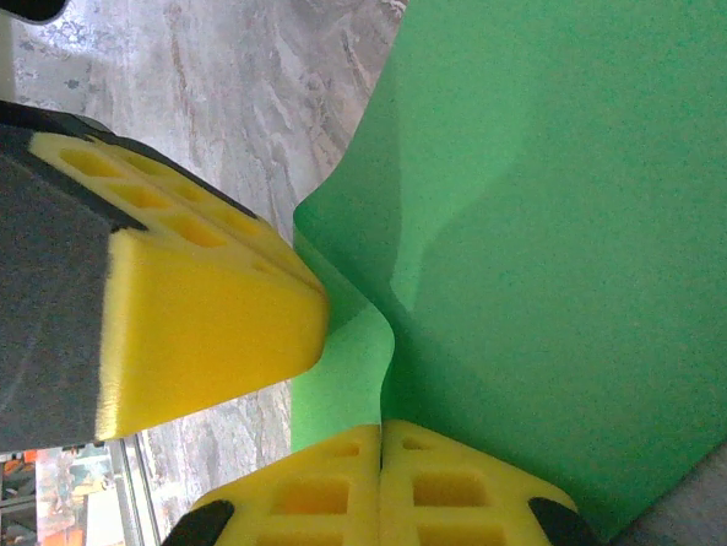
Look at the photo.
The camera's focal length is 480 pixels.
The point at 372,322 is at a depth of 10.9 centimetres.
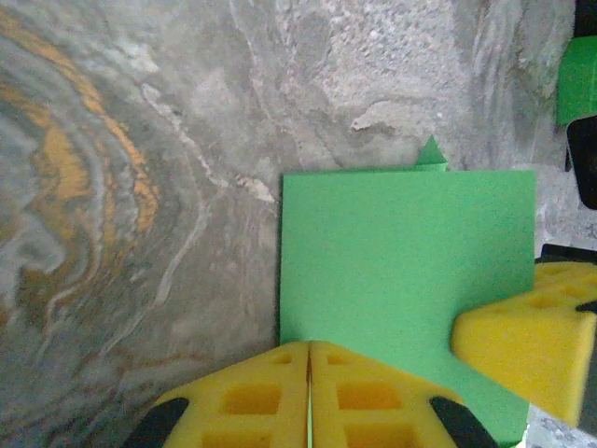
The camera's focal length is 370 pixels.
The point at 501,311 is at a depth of 10.9 centimetres.
